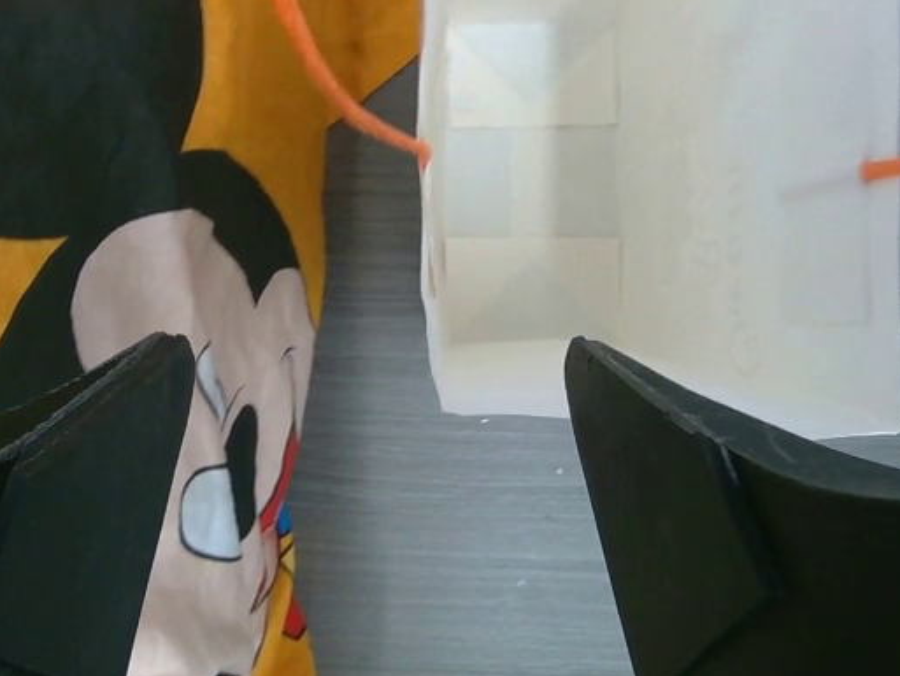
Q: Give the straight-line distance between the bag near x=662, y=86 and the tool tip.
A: The gap from the gripper tips to the bag near x=662, y=86 is around 262 millimeters.
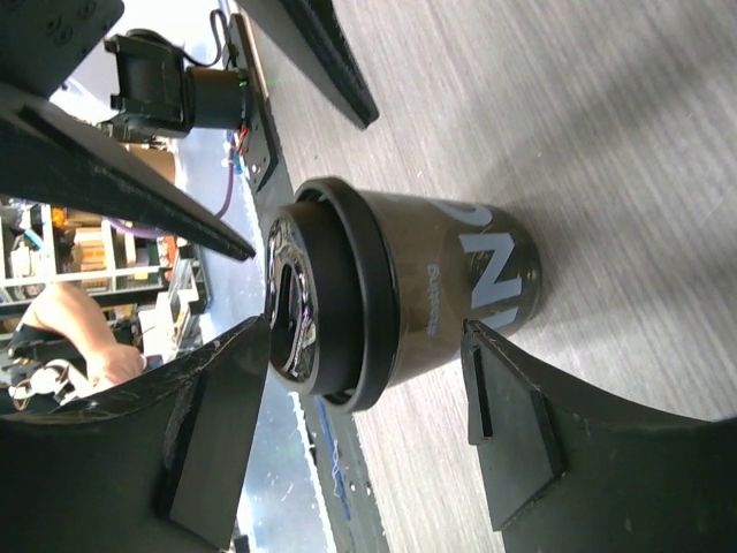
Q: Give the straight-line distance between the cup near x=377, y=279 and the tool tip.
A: The gap from the gripper tips to the cup near x=377, y=279 is around 20 millimeters.
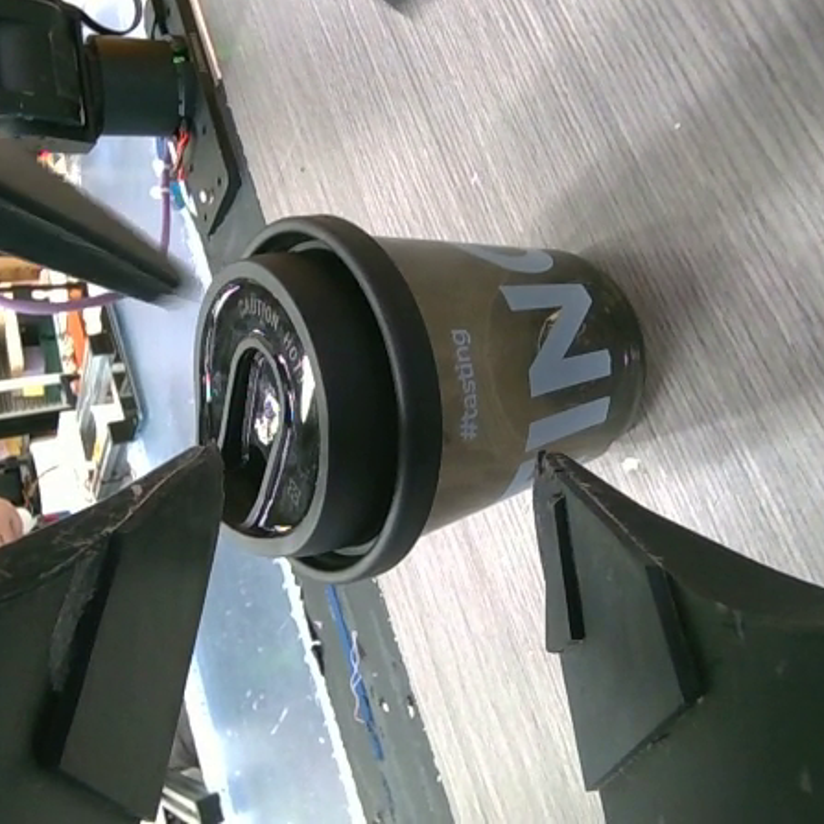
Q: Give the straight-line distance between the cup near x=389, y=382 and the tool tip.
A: The gap from the gripper tips to the cup near x=389, y=382 is around 18 millimeters.
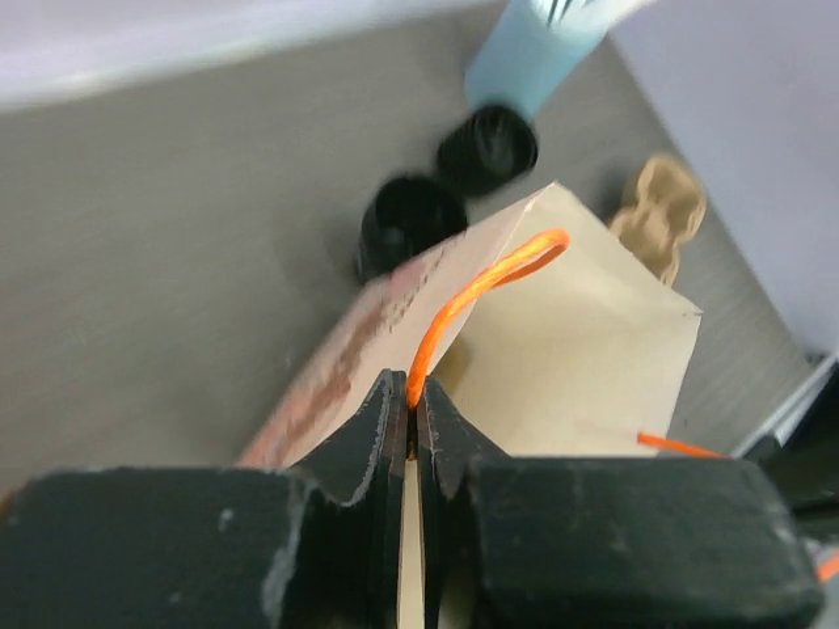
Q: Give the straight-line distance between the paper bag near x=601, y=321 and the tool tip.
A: The gap from the gripper tips to the paper bag near x=601, y=321 is around 166 millimeters.
